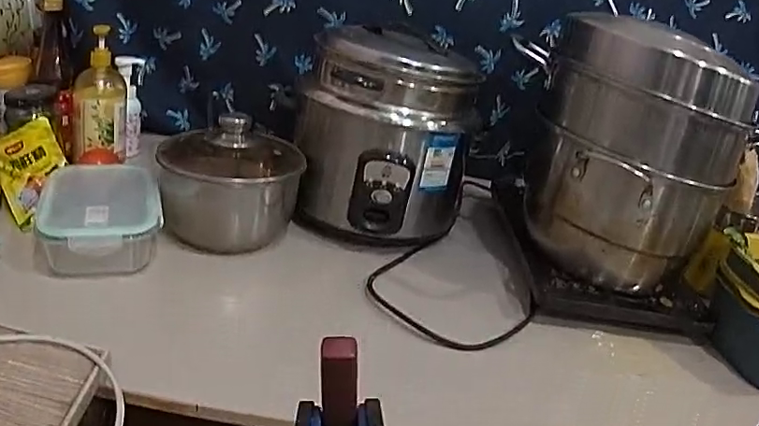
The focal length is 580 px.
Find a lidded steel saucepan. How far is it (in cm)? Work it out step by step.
Pixel: (230, 194)
Edges: (161, 196), (303, 172)
Span in pixels = √((303 − 161)² + (196 − 172)²) = 144 px
Physical span ≈ 17.5 cm
Depth = focal length × physical span / span in pixels = 580 × 17.5 / 144 = 70.5 cm
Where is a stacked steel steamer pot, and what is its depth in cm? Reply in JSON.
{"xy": [642, 152], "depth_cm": 57.2}
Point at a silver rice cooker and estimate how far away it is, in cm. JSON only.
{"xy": [386, 166], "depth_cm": 68.5}
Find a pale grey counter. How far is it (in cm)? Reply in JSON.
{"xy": [263, 330], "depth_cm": 58.0}
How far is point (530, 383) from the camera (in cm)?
56.8
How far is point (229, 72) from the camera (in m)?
0.959
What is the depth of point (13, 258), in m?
0.610
